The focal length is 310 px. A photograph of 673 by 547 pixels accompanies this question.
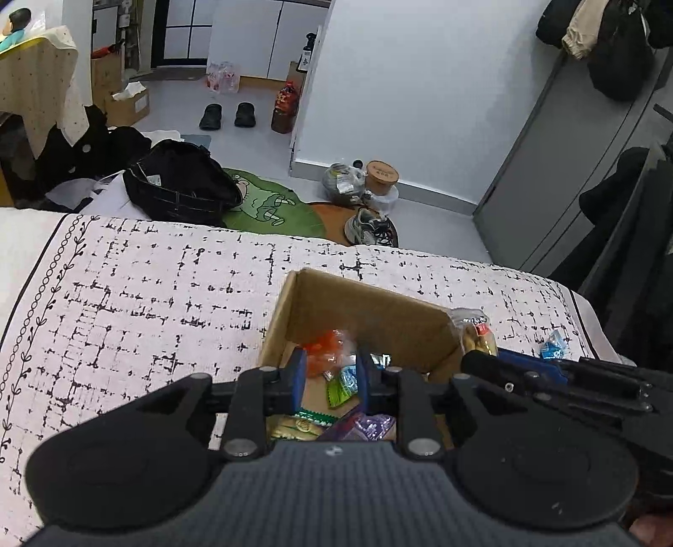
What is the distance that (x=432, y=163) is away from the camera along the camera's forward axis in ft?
4.191

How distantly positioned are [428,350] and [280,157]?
52.21 inches

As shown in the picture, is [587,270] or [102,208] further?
[102,208]

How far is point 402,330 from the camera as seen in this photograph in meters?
0.250

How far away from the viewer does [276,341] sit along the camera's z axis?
210 millimetres

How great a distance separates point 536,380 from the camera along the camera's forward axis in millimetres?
112

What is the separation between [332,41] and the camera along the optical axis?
871 mm

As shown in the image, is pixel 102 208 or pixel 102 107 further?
pixel 102 107

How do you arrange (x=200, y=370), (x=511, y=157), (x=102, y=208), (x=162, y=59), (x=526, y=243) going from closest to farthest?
(x=200, y=370) < (x=102, y=208) < (x=526, y=243) < (x=511, y=157) < (x=162, y=59)

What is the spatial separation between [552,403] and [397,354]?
184 mm

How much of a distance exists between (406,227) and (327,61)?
744mm

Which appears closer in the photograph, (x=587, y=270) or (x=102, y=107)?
(x=587, y=270)

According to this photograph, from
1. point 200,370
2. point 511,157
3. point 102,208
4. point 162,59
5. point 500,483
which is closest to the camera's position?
point 500,483

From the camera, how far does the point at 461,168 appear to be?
1.290 meters

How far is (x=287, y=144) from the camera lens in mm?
1461

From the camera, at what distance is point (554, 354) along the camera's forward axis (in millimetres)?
319

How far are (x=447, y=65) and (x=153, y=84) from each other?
7.020ft

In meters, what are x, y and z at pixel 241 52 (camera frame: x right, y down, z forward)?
(-0.663, -1.650, 1.753)

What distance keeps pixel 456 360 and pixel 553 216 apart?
1.062 metres

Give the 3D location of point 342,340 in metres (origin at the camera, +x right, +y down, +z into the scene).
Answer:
(0.008, 0.050, 0.265)

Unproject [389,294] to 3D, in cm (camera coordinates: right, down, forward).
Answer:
(4.1, 1.0, 22.8)

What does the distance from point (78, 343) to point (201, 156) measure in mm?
864

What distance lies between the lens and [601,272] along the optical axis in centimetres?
40.5
